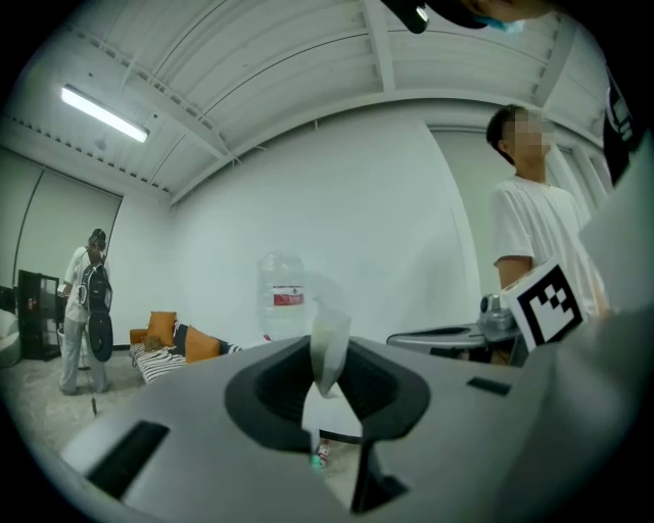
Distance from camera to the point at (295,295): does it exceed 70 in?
No

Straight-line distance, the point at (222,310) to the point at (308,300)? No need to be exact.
37 in

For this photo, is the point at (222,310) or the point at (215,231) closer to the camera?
The point at (222,310)

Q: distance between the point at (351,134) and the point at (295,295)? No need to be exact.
55 in

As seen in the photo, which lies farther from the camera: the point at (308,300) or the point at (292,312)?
The point at (308,300)

